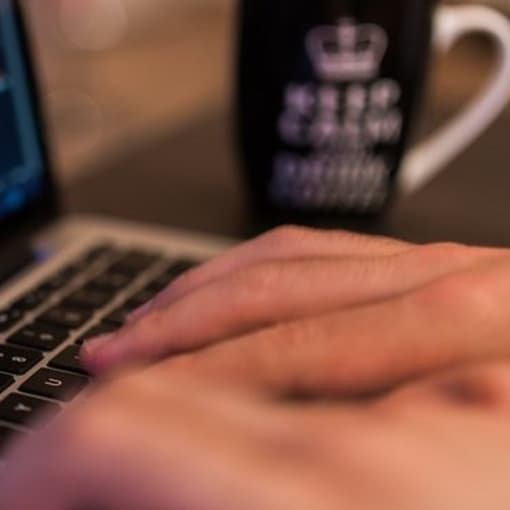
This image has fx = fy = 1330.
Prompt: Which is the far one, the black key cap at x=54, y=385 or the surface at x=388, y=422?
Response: the black key cap at x=54, y=385

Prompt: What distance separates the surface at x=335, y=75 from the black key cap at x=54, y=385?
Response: 135 mm

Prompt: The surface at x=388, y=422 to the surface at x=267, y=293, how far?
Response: 55 mm

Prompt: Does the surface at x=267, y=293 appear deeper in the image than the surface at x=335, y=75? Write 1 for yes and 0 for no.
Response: 0

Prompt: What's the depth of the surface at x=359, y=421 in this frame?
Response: 250 mm

